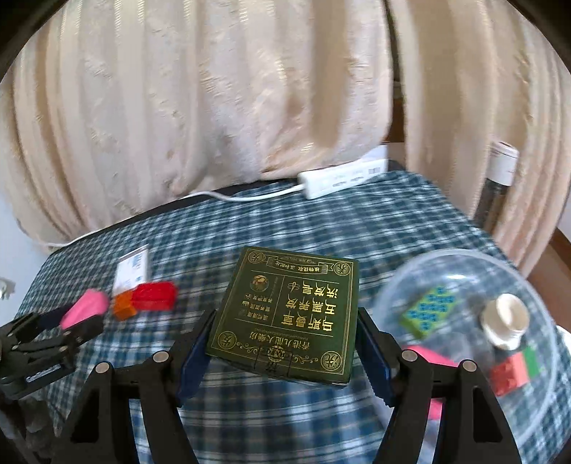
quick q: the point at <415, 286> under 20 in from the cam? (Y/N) Y.
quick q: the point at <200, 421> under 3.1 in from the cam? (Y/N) N.
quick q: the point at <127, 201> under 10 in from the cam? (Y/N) N.
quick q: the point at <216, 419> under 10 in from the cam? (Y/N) Y.
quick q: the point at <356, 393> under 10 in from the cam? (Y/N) Y.
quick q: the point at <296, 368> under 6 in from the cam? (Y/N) Y.
